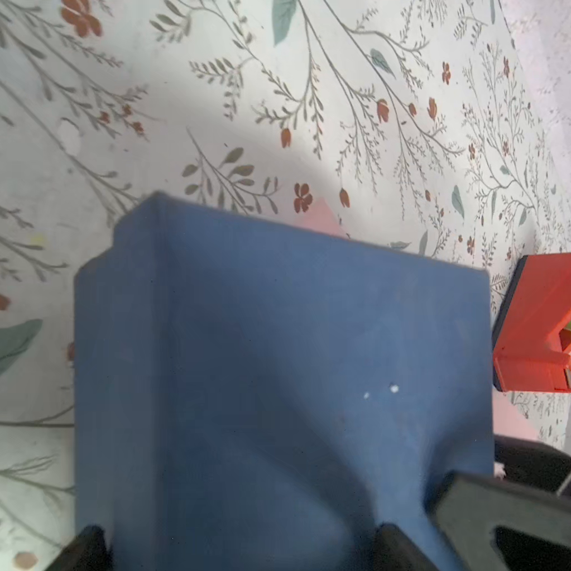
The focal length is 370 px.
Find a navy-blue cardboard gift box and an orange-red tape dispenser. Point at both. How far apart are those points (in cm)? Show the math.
Navy-blue cardboard gift box: pixel (278, 372), depth ~ 8.1 cm
Orange-red tape dispenser: pixel (546, 325), depth ~ 38.8 cm
Gap across the image ~ 30.2 cm
Depth gap = 38.8 - 8.1 = 30.7 cm
Total distance = sqrt(gap across the image**2 + depth gap**2) = sqrt(30.2**2 + 30.7**2) = 43.1 cm
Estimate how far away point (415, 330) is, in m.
0.108
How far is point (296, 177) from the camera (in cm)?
20.3
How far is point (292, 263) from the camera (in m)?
0.085
